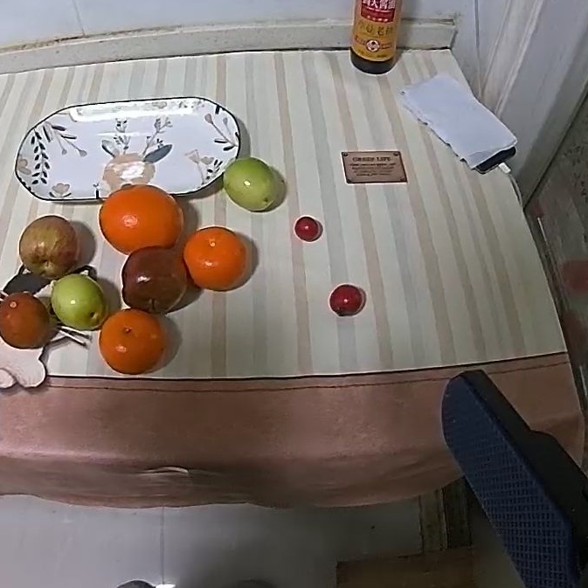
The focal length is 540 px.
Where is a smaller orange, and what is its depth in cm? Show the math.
Pixel: (214, 254)
Edge pixels: (183, 258), (247, 258)
Apparent size = 247 − 183 = 64 px
Physical size ≈ 6.2 cm
Depth = focal length × physical size / apparent size = 540 × 6.2 / 64 = 52.3 cm
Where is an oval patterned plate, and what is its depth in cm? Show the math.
Pixel: (83, 152)
Edge pixels: (16, 157), (239, 142)
Apparent size = √((239 − 16)² + (157 − 142)²) = 224 px
Physical size ≈ 27.8 cm
Depth = focal length × physical size / apparent size = 540 × 27.8 / 224 = 67.0 cm
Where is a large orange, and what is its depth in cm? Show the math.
Pixel: (136, 215)
Edge pixels: (100, 224), (181, 211)
Apparent size = √((181 − 100)² + (224 − 211)²) = 82 px
Physical size ≈ 8.4 cm
Depth = focal length × physical size / apparent size = 540 × 8.4 / 82 = 55.3 cm
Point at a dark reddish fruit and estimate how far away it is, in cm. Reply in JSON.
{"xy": [345, 298], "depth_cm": 51.3}
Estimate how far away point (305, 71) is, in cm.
72.8
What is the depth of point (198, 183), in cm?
61.4
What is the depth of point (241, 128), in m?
0.673
